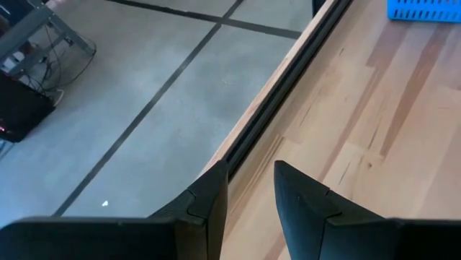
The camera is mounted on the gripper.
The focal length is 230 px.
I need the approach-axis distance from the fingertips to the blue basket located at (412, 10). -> 9.9 in
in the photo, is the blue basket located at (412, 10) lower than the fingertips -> no
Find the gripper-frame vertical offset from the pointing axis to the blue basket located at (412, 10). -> 4.0 in up
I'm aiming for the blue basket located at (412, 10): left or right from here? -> right
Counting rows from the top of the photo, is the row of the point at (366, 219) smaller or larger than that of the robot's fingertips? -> larger
